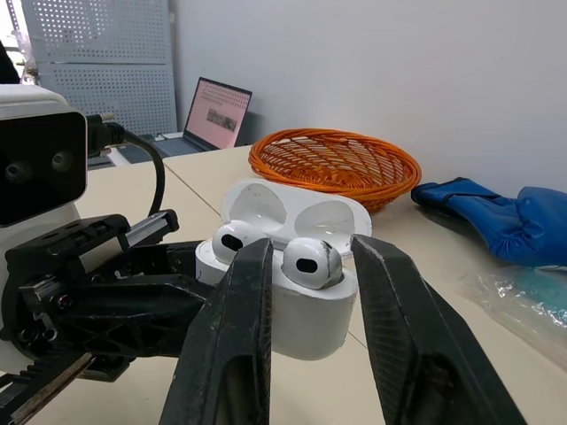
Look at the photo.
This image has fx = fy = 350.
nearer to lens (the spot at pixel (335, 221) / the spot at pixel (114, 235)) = spot at pixel (335, 221)
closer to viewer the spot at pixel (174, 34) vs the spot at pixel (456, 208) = spot at pixel (456, 208)
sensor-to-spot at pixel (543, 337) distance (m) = 0.340
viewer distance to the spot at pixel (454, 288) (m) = 0.415
